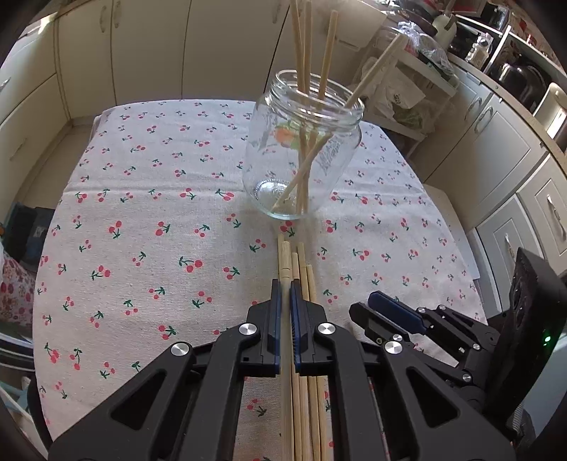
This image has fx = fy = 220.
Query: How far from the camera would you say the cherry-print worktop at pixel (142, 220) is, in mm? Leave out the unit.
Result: 164
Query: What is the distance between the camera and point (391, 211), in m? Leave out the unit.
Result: 0.254
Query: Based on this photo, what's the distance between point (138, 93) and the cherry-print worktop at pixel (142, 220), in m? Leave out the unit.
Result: 0.987
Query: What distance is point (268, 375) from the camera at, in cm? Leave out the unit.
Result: 6.8
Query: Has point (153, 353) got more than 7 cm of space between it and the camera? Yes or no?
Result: Yes
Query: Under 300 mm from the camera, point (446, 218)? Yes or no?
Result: No
